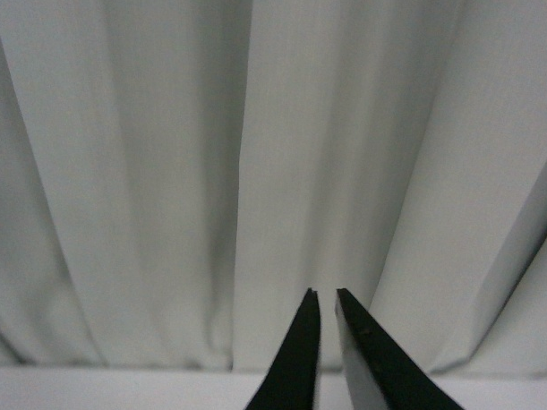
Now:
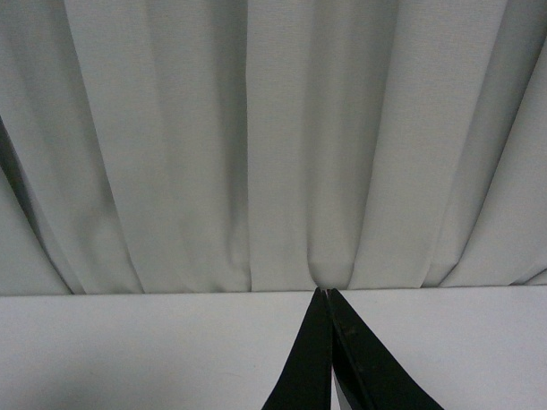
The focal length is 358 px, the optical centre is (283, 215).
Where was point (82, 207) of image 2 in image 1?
[37, 281]
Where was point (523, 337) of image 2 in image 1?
out of view
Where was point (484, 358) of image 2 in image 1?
out of view
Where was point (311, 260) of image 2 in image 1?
hidden
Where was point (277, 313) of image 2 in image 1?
out of view
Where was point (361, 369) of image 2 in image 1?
on the gripper
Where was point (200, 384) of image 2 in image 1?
out of view
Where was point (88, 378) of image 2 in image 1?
out of view
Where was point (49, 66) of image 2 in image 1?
out of view
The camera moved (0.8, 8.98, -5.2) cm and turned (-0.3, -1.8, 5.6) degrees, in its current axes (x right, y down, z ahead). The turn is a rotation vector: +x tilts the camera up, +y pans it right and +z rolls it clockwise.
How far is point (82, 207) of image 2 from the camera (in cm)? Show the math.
In image 1: (37, 281)
Lens distortion: small
Without the rotation = (37, 281) rotated by (0.3, 1.8, -5.6) degrees = (61, 300)
Disparity in y = 300 - 207 = 93 px
Pixels from centre = 300 - 215 = 85 px
Depth = (focal length * move down - pixels from centre * move ahead) / disparity = (358 * 8.98 - 85 * (-5.2)) / 93 = (3214.84 - (-442)) / 93 = 3656.84 / 93 = 39.3 cm
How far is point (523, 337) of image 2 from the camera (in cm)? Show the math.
In image 1: out of view, so can't triangulate
Depth ~ 40.4 cm
